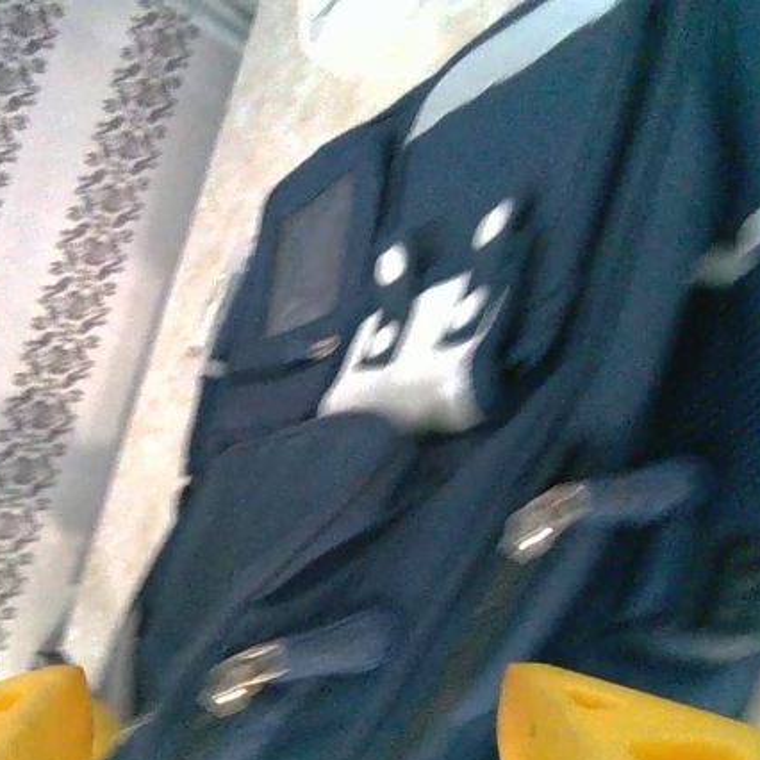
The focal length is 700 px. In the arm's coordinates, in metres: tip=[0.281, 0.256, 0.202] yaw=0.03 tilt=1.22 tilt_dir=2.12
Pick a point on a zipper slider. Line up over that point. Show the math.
Zipper slider: at (352, 646)
Where the gripper would land: (714, 740)
Gap right in the image: about -0.053 m
Gap up in the image: about 0.024 m
Image right, in the arm's axes = (cos(yaw), sin(yaw)) = (cos(0.03), sin(0.03)) = (1.000, 0.030)
Image up, in the arm's axes = (-sin(yaw), cos(yaw)) = (-0.030, 1.000)
Move = gap right * image right + gap up * image up = -0.053 * (1.000, 0.030) + 0.024 * (-0.030, 1.000) = (-0.054, 0.022) m
New position = tip + move = (0.281, 0.256) + (-0.054, 0.022) = (0.227, 0.278) m
Distance to move = sqrt((-0.054)^2 + 0.022^2) = 0.058 m
Lined up before moving (within 0.02 m)? 0.058 >= 0.02, so no
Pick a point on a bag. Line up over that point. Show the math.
Bag: at (530, 411)
Where the gripper would land: (714, 740)
Gap right in the image: about -0.017 m
Gap up in the image: about 0.087 m
Image right, in the arm's axes = (cos(yaw), sin(yaw)) = (cos(0.03), sin(0.03)) = (1.000, 0.030)
Image up, in the arm's axes = (-sin(yaw), cos(yaw)) = (-0.030, 1.000)
Move = gap right * image right + gap up * image up = -0.017 * (1.000, 0.030) + 0.087 * (-0.030, 1.000) = (-0.020, 0.086) m
New position = tip + move = (0.281, 0.256) + (-0.020, 0.086) = (0.261, 0.342) m
Distance to move = sqrt((-0.020)^2 + 0.086^2) = 0.088 m
Lined up before moving (within 0.02 m)? 0.088 >= 0.02, so no
